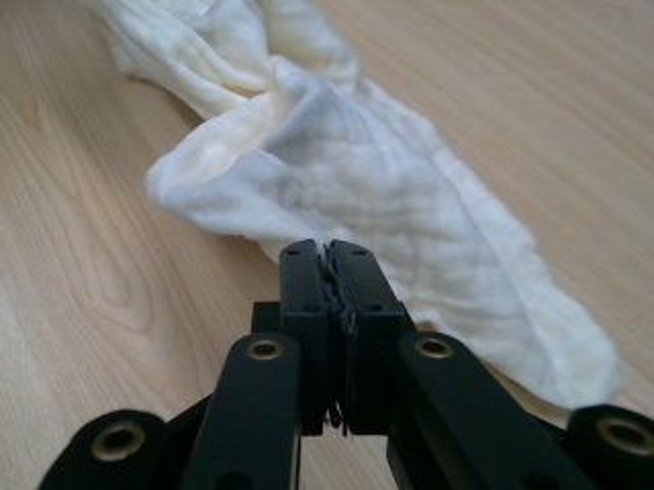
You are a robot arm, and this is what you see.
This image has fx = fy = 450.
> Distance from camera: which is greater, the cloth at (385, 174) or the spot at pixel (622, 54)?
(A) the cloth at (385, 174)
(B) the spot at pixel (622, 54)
B
